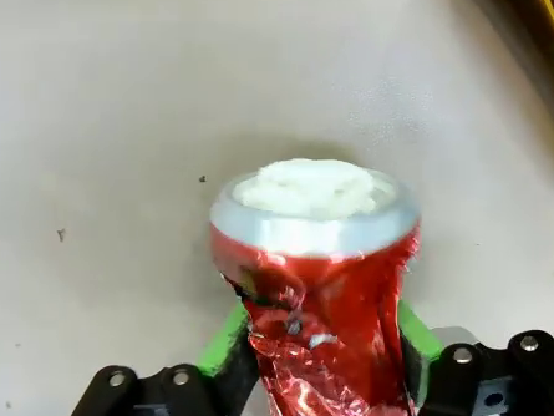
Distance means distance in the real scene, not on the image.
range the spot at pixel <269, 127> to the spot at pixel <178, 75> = 0.031m
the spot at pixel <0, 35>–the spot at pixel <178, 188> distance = 0.076m
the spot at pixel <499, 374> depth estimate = 0.096m
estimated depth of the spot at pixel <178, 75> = 0.124m
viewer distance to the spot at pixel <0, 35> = 0.114m
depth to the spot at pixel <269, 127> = 0.132m
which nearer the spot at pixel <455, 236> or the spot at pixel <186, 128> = the spot at pixel <186, 128>
